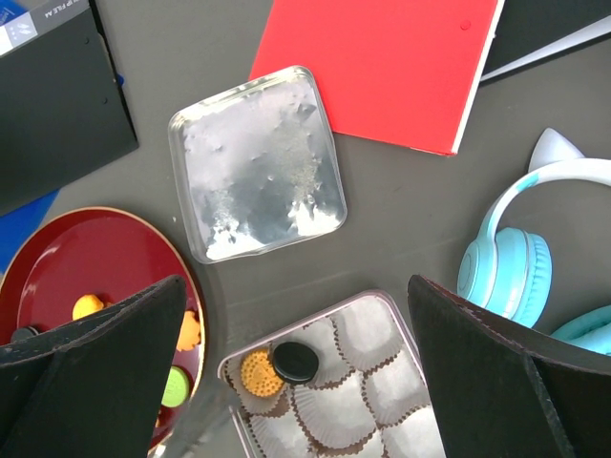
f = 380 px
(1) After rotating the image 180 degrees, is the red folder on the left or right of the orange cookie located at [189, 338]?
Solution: left
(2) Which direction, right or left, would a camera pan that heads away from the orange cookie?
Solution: right
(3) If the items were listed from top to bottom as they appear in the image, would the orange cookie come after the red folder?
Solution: yes
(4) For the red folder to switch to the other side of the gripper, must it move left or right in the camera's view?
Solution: left
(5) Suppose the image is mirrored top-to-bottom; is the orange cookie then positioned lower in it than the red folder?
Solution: no
